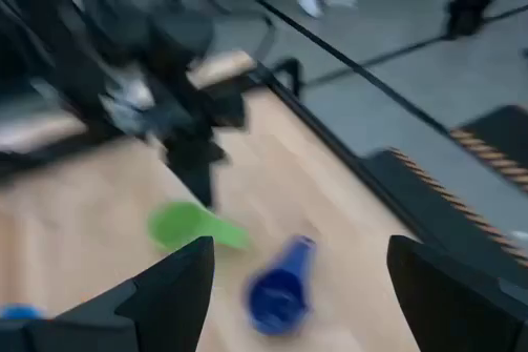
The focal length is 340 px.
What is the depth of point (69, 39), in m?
0.533
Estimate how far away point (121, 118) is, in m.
0.668
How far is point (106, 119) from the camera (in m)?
0.648
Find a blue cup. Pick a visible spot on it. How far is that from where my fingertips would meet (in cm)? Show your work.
Where the fingertips would meet: at (299, 249), depth ≈ 10.9 cm
Blue cup: at (276, 297), depth ≈ 42.5 cm
Forward = object depth - fingertip depth = 42.5 - 10.9 = 31.6 cm
Right of the fingertips ≈ 0.2 cm
Down from the fingertips ≈ 11.4 cm
Distance = √(forward² + right² + down²) = √(31.6² + 0.2² + 11.4²) = 33.6 cm
